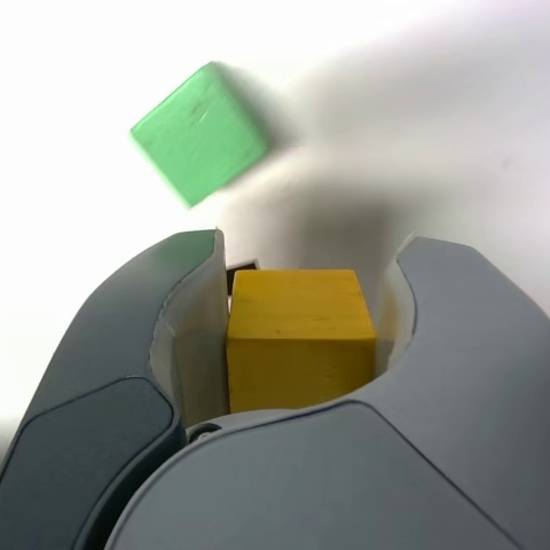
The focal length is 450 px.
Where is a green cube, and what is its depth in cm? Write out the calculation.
Position in the image: (201, 138)
Opposite edges: (158, 168), (242, 104)
Span in the image = sqrt((242 - 158)**2 + (168 - 104)**2) = 106 px
Real span ~ 4.1 cm
Distance from the camera = focal length * real span / span in the image = 450 * 4.1 / 106 = 17.4 cm
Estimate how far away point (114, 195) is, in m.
0.23
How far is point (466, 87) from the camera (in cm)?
19.1
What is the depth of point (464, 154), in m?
0.20
